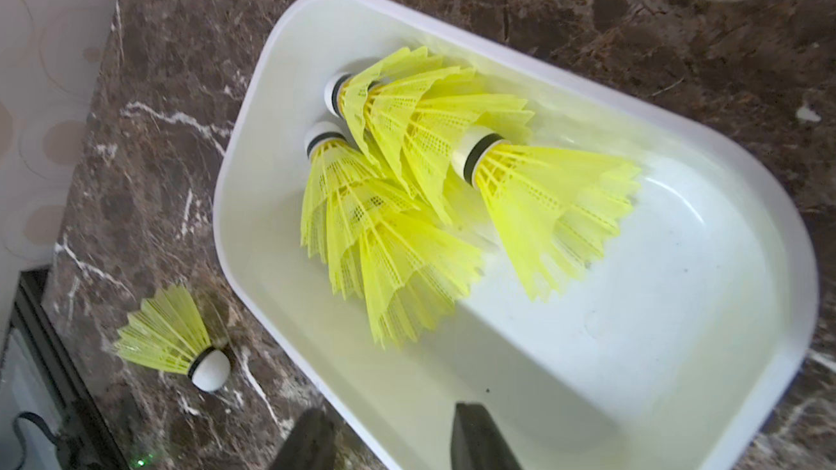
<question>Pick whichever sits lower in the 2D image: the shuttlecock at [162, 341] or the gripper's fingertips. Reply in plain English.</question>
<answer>In the 2D image, the gripper's fingertips appear lower than the shuttlecock at [162, 341].</answer>
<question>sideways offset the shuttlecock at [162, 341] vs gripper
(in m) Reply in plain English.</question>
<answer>Lining my fingers up with the shuttlecock at [162, 341] takes a sideways move of 0.174 meters left.</answer>
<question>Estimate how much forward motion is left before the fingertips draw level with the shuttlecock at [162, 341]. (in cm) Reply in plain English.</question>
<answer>In the gripper's forward direction, the gap from the tips to the shuttlecock at [162, 341] measures 17.3 centimeters.</answer>
